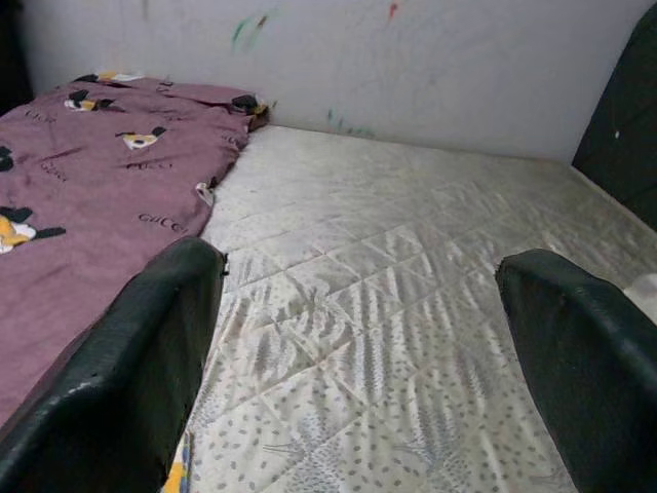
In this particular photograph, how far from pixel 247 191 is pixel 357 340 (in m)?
0.490

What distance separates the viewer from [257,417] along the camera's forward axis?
1.582ft

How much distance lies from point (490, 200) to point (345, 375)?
72.4 cm

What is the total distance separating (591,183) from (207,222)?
116.1 cm

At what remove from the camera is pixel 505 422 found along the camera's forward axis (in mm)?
521

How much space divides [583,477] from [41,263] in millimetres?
740

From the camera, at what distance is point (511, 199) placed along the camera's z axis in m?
1.110

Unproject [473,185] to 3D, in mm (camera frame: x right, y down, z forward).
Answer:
(400, -162, 1164)

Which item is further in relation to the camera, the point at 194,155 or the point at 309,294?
the point at 194,155

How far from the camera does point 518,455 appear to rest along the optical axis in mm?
485

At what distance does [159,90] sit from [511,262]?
1.388 metres

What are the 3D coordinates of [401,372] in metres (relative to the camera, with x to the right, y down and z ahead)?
(0.097, 0.177, 0.568)

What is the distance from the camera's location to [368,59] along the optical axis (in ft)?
4.234

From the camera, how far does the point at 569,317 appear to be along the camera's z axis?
2.92 inches

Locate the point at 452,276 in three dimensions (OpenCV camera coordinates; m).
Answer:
(0.227, 0.063, 0.777)

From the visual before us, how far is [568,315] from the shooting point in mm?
74

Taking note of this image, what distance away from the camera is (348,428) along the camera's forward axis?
1.595 ft

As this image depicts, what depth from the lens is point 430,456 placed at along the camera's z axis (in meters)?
0.469

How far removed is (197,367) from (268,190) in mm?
906

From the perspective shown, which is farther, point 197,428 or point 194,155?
point 194,155

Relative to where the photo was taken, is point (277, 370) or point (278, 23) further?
point (278, 23)

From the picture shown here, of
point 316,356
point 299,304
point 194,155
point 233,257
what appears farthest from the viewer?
point 194,155

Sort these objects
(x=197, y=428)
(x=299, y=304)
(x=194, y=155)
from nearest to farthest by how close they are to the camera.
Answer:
(x=197, y=428)
(x=299, y=304)
(x=194, y=155)
